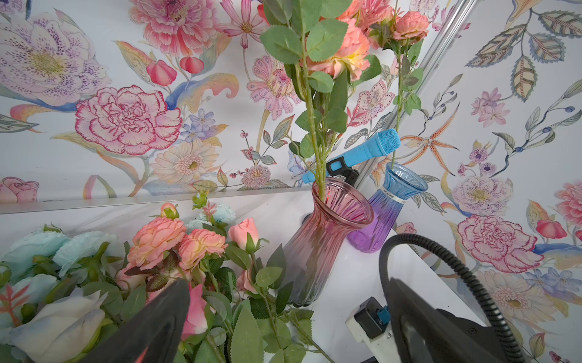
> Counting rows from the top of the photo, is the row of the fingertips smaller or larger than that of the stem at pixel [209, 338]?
Smaller.
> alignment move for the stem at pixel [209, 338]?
Left: 9.4 cm; down: 18.3 cm.
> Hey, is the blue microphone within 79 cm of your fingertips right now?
Yes.
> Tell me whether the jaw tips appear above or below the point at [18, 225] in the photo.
Below.
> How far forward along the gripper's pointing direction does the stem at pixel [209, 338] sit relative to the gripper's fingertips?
7.3 cm.
